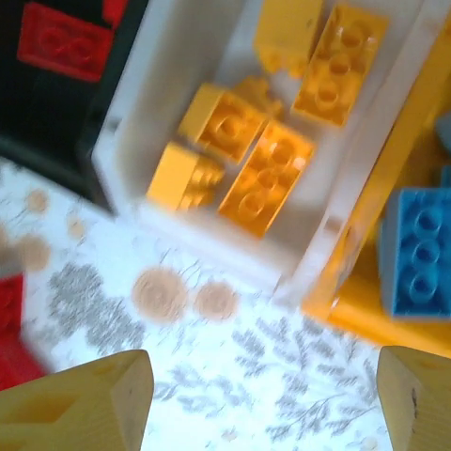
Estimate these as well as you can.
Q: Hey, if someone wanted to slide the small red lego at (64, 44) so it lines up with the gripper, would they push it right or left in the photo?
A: right
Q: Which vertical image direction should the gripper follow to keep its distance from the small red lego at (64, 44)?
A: down
